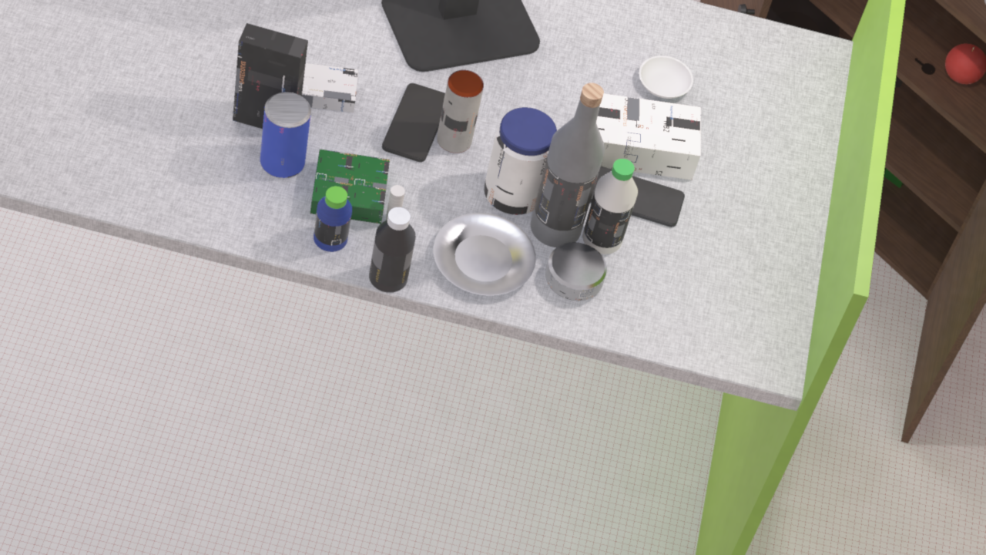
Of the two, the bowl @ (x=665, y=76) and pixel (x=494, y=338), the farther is pixel (x=494, y=338).
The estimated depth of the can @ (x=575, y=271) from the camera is 3.1 metres.
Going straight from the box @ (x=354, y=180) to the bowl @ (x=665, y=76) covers 0.6 metres.
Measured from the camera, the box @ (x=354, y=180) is 3.1 metres away.
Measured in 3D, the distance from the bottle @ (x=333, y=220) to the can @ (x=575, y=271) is 0.4 metres.
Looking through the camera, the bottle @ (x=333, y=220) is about 3.0 metres away.
